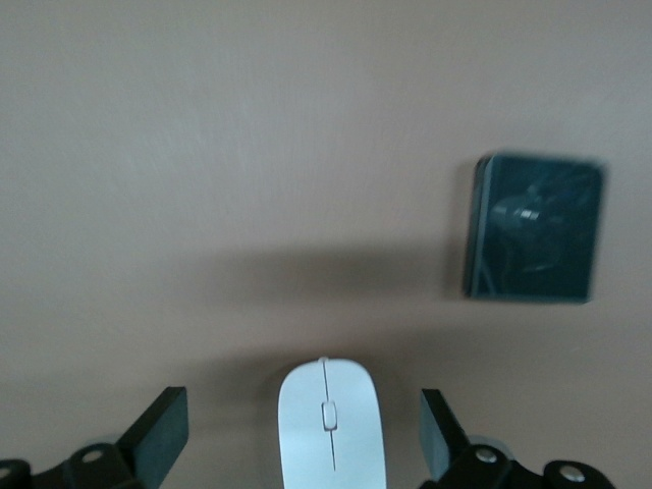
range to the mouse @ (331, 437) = 220 mm
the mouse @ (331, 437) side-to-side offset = right by 12 mm
